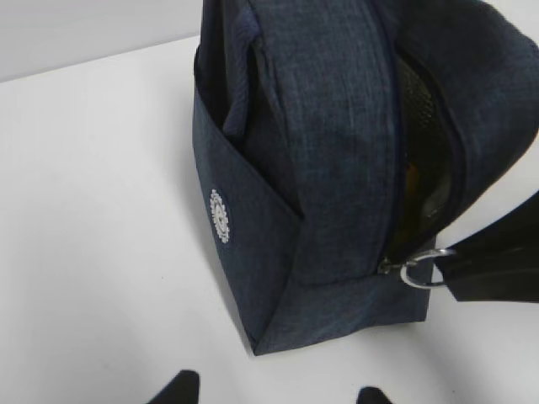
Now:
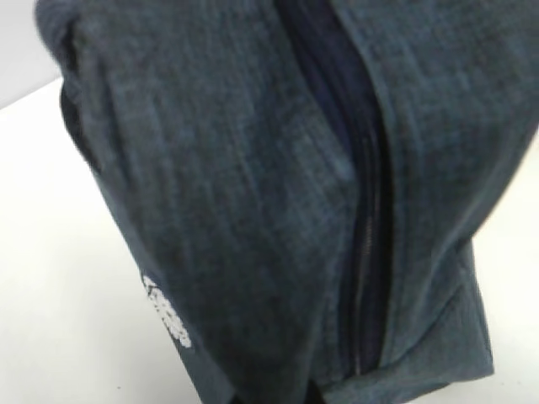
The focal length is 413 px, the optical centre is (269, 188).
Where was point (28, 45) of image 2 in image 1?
[114, 19]
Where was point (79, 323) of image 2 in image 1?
[135, 231]
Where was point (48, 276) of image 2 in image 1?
[112, 195]
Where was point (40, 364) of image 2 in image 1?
[103, 252]
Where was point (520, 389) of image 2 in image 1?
[443, 332]
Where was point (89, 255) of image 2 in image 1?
[146, 187]
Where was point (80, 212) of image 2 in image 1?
[141, 156]
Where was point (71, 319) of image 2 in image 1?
[129, 227]
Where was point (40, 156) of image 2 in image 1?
[110, 107]
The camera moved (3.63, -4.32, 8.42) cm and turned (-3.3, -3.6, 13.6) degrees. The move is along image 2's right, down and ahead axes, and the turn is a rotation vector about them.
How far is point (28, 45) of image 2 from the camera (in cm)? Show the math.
Same point in image 1: (114, 19)
Lens distortion: small
Without the rotation = (114, 19) rotated by (3.3, 3.6, -13.6) degrees = (102, 34)
Parallax in x = 102 - 28 = 74 px
Pixels from centre = 102 - 269 = -167 px
Depth = (focal length * move right - pixels from centre * move ahead) / parallax = (413 * 3.63 - (-167) * 8.42) / 74 = (1499.19 - (-1406.14)) / 74 = 2905.33 / 74 = 39.3 cm
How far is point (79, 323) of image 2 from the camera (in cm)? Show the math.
Same point in image 1: (135, 231)
Lens distortion: small
Without the rotation = (135, 231) rotated by (3.3, 3.6, -13.6) degrees = (174, 233)
Parallax in x = 174 - 79 = 95 px
Pixels from centre = 174 - 269 = -95 px
Depth = (focal length * move right - pixels from centre * move ahead) / parallax = (413 * 3.63 - (-95) * 8.42) / 95 = (1499.19 - (-799.9)) / 95 = 2299.09 / 95 = 24.2 cm
